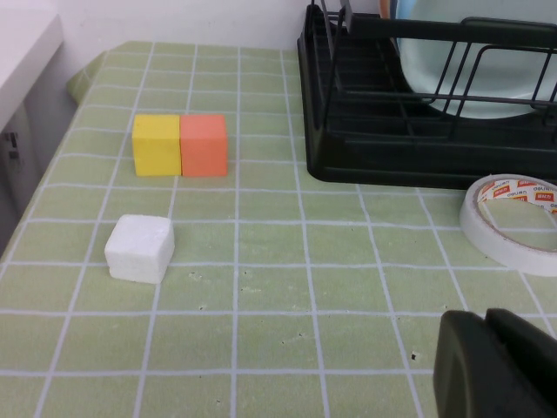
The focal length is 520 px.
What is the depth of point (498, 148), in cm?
43.6
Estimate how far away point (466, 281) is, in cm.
36.3
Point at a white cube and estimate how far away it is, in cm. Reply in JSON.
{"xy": [139, 248], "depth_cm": 33.1}
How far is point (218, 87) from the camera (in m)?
0.573
